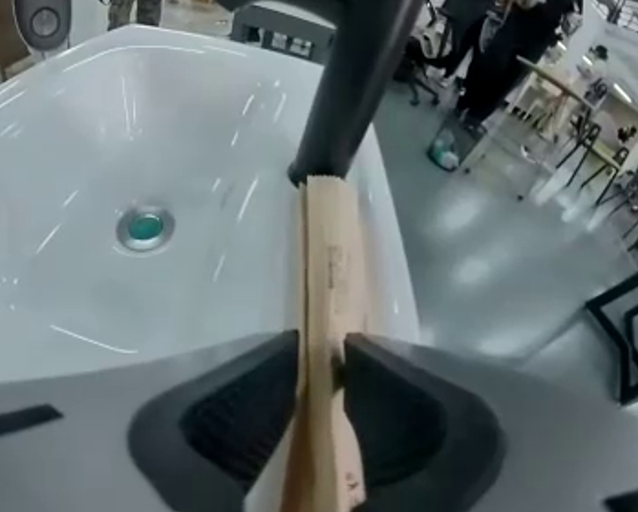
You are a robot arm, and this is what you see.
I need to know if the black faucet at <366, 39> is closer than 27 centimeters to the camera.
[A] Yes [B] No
[A] Yes
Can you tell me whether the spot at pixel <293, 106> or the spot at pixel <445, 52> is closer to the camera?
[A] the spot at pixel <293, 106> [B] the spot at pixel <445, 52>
[A] the spot at pixel <293, 106>
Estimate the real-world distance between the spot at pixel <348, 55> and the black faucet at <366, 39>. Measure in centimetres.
1.4 centimeters
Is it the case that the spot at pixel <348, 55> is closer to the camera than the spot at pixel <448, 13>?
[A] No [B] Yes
[B] Yes
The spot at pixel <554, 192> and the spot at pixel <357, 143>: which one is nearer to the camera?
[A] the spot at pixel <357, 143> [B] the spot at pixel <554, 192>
[A] the spot at pixel <357, 143>
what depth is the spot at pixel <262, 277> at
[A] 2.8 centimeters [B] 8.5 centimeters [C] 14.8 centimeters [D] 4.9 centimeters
[C] 14.8 centimeters
